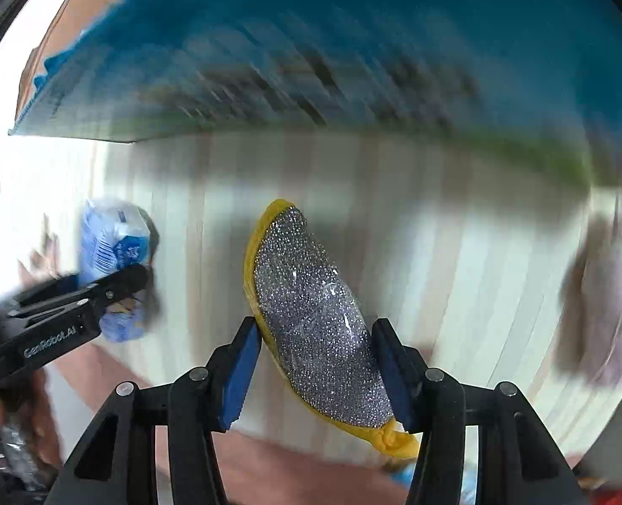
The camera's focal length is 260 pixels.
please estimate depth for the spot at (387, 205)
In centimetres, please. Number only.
11.8
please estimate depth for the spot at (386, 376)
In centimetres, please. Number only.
8.6
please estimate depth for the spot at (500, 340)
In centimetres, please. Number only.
11.0
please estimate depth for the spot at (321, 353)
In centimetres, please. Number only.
10.2
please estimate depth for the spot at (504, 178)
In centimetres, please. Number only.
9.9
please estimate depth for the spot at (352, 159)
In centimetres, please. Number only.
11.8
